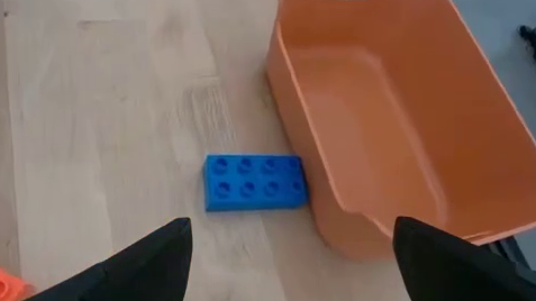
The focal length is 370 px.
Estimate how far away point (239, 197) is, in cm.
22.3
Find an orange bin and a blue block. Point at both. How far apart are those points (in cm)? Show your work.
Orange bin: pixel (416, 146), depth ≈ 30.3 cm
Blue block: pixel (253, 182), depth ≈ 22.5 cm
Difference in the image plane ≈ 13.8 cm
Depth difference = 30.3 − 22.5 = 7.8 cm
Straight-line distance = √(difference in the image plane² + depth difference²) = √(13.8² + 7.8²) = 15.9 cm
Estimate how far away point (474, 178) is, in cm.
26.5
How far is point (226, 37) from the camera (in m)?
0.296
